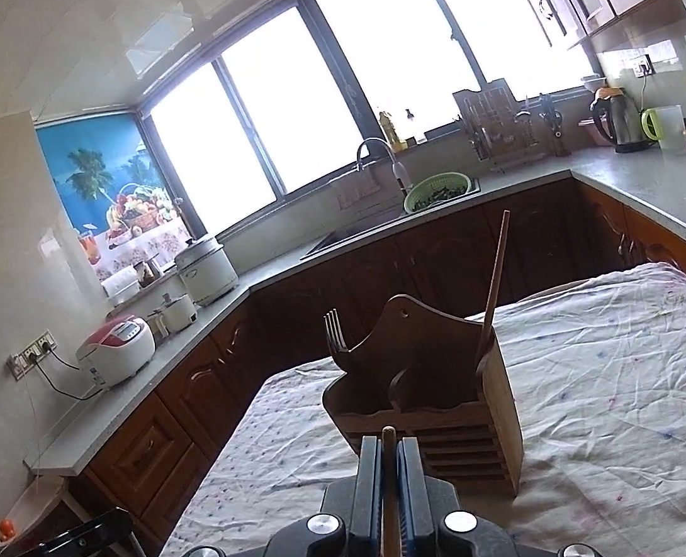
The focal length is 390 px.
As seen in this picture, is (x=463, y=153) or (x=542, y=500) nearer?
(x=542, y=500)

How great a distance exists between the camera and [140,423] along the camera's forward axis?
1.038 meters

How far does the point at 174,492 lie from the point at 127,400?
0.332m

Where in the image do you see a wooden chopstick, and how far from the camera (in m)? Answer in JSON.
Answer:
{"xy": [493, 287], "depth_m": 0.285}

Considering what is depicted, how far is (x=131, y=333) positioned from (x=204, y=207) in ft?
4.737

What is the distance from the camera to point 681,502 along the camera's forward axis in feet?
0.566

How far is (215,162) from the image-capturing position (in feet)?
7.926

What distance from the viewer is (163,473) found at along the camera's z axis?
1.031 meters

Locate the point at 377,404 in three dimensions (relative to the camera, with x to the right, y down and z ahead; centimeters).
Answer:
(3.2, 11.8, 35.0)

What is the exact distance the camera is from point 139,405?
41.75 inches

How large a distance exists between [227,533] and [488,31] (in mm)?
2297

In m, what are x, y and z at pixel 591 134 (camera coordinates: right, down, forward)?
(1.083, -0.716, 1.417)

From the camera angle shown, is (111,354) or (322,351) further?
(322,351)

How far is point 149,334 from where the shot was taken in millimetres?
1382

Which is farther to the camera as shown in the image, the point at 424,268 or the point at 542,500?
the point at 424,268

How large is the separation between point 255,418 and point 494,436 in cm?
49.7

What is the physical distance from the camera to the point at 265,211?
2.318 m

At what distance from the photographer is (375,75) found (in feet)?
6.417
